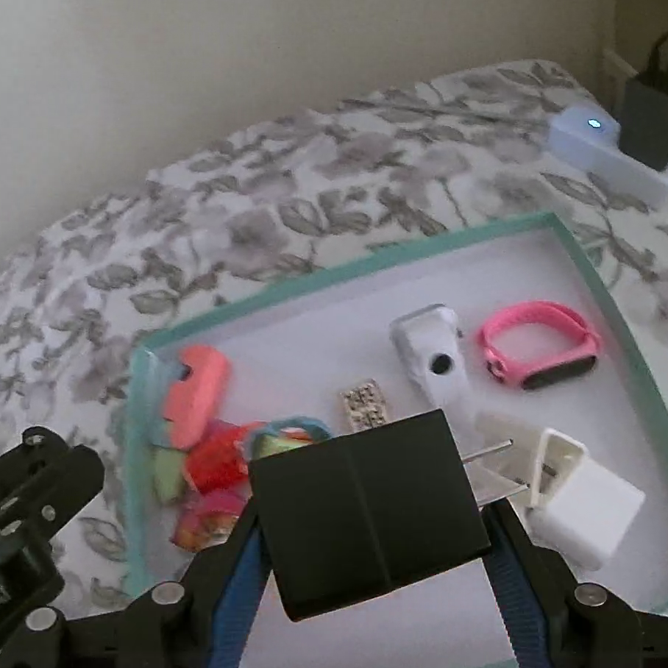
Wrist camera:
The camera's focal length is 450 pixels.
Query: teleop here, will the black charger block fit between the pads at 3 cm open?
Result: No
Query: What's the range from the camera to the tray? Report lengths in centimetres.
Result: 21.0
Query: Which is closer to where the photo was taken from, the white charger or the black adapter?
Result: white charger
